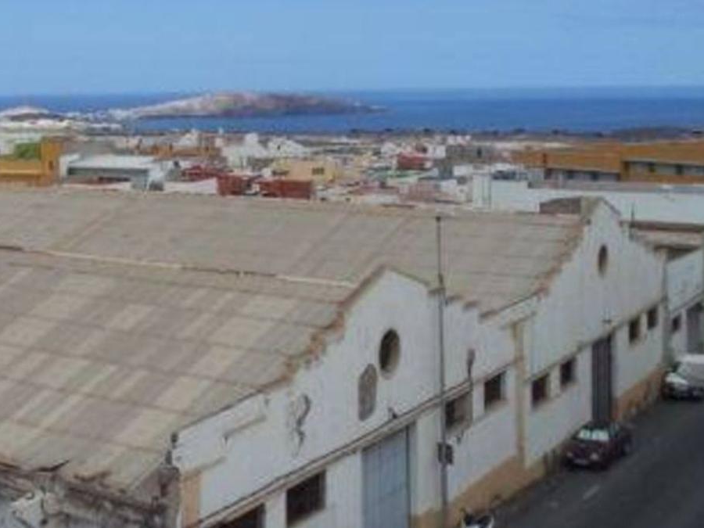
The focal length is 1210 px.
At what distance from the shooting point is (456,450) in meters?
28.9

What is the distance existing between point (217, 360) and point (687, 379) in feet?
35.0

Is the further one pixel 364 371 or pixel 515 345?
pixel 515 345

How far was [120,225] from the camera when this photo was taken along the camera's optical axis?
139 ft

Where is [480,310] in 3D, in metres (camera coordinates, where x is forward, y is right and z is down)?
(29.92, 3.18, 1.16)

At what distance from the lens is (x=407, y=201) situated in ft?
229

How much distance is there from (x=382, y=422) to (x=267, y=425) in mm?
4197

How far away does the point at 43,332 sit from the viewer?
89.6 feet

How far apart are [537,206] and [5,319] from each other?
4312cm

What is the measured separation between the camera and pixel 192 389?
77.4 feet

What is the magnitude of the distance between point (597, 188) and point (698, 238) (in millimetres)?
22362

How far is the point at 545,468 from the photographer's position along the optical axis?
110 ft

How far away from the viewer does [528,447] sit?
1281 inches

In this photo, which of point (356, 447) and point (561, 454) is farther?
point (561, 454)

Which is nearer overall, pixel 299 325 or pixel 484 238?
pixel 299 325

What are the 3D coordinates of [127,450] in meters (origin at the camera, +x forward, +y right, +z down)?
(22.11, -4.08, 3.41)

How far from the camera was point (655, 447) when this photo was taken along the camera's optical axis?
36178 mm

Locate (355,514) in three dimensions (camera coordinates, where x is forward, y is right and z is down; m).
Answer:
(25.30, 0.07, 5.23)

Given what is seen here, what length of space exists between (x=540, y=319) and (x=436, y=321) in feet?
21.2

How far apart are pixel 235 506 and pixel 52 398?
17.1 ft

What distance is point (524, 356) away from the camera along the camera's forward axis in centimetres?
3214

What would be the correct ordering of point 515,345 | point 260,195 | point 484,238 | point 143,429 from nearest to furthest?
point 143,429
point 515,345
point 484,238
point 260,195

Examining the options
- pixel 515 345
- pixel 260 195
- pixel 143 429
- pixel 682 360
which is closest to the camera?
pixel 682 360
